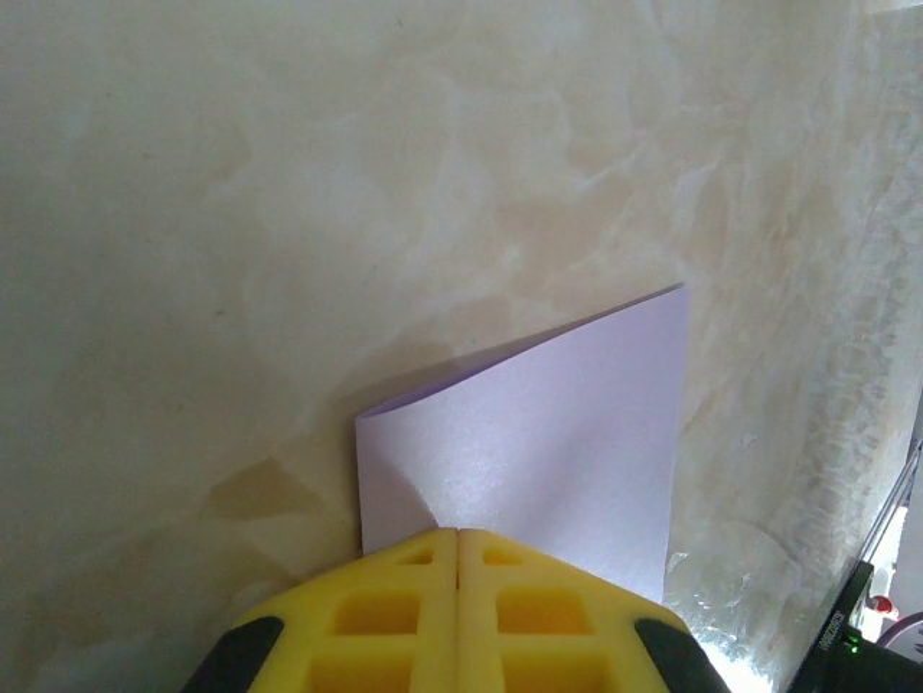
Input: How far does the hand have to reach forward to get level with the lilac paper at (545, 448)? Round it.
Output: ~2 cm
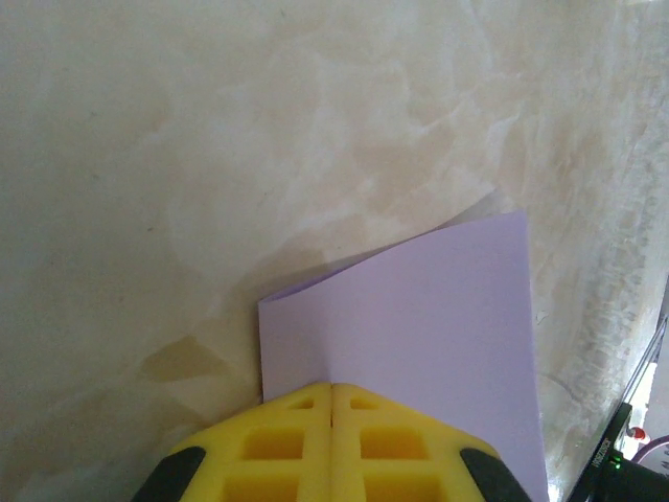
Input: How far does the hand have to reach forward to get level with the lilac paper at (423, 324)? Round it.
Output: ~2 cm
